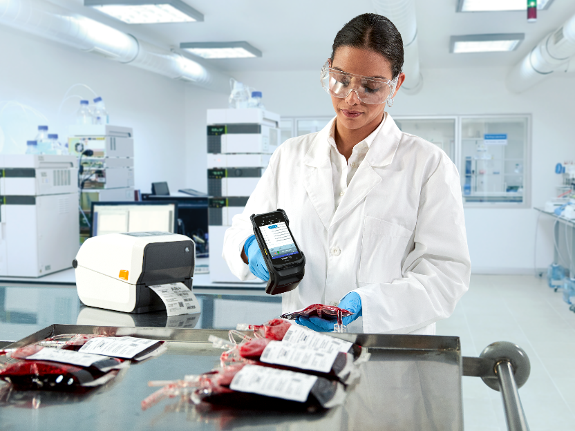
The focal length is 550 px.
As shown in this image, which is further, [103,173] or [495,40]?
[495,40]

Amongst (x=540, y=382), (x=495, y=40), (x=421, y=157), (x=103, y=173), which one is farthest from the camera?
(x=495, y=40)

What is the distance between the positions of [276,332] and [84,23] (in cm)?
407

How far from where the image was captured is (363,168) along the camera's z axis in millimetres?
1427

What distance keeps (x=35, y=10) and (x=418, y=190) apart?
3.42 meters

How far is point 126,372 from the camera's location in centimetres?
94

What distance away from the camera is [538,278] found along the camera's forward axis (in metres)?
6.84

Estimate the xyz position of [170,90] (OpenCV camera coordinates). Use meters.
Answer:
(-1.62, -1.73, 7.67)

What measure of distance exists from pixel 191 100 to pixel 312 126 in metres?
1.87

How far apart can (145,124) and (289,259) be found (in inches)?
238

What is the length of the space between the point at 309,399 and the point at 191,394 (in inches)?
6.9

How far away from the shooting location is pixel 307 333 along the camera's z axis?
3.00 feet

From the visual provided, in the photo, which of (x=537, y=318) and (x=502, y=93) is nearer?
(x=537, y=318)

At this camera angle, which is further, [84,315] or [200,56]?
[200,56]

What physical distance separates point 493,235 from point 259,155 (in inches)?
167

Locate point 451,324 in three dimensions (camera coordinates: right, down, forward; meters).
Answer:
(1.43, 0.95, 4.78)

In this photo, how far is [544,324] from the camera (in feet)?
15.3

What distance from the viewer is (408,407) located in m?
0.80

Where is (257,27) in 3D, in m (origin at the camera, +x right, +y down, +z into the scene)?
(-0.29, -1.84, 5.40)

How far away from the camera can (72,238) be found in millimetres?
3973

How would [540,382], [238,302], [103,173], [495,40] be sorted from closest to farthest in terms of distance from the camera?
[238,302] < [540,382] < [103,173] < [495,40]

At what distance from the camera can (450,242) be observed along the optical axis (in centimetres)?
131

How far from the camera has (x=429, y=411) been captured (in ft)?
2.58
